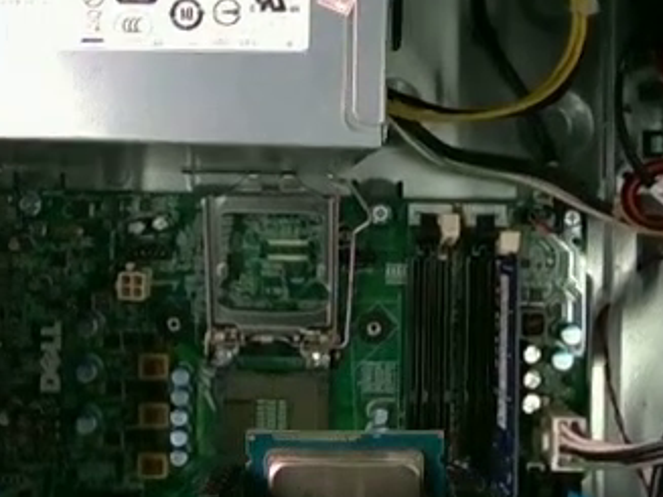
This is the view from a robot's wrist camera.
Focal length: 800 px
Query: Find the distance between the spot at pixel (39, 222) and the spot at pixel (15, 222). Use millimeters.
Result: 9
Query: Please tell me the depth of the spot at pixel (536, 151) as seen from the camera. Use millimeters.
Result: 316
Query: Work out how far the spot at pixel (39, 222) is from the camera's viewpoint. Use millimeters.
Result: 300
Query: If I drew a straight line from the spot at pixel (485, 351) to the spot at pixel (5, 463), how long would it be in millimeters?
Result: 184
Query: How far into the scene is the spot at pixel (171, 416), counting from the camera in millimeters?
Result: 299
